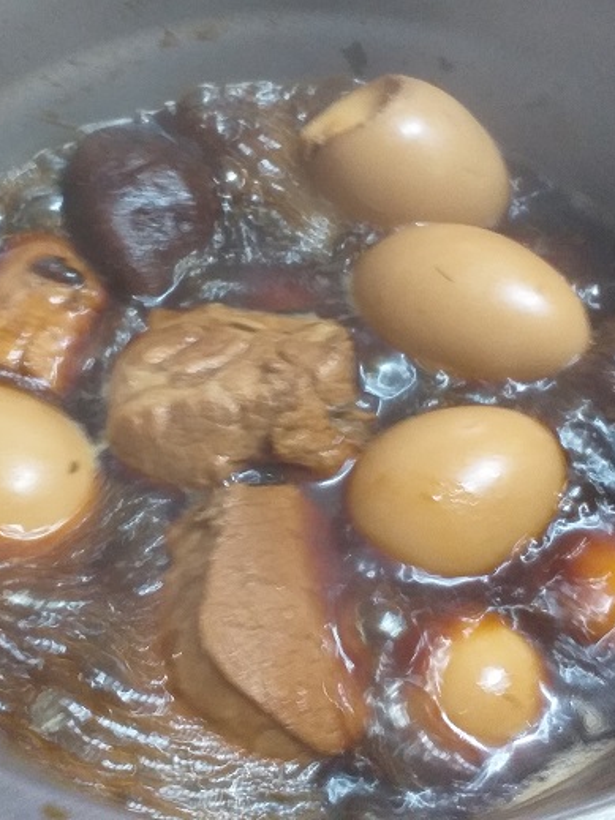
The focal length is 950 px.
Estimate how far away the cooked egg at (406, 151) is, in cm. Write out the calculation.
Opposite edges: (306, 150), (500, 150)
Actual size: about 4.9 cm
Size in pixels = 500 - 306 = 194 px
Depth = focal length * actual size / size in pixels = 950 * 4.9 / 194 = 24.0 cm
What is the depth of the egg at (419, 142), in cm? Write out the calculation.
Opposite edges: (307, 152), (500, 152)
Actual size: about 4.9 cm
Size in pixels = 500 - 307 = 193 px
Depth = focal length * actual size / size in pixels = 950 * 4.9 / 193 = 24.1 cm
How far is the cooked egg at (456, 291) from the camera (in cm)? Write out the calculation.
Opposite edges: (358, 260), (589, 345)
Actual size: about 5.7 cm
Size in pixels = sqrt((589 - 358)^2 + (345 - 260)^2) = 246 px
Depth = focal length * actual size / size in pixels = 950 * 5.7 / 246 = 22.0 cm
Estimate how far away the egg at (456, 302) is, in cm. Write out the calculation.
Opposite edges: (358, 261), (590, 344)
Actual size: about 5.8 cm
Size in pixels = sqrt((590 - 358)^2 + (344 - 261)^2) = 246 px
Depth = focal length * actual size / size in pixels = 950 * 5.8 / 246 = 22.4 cm
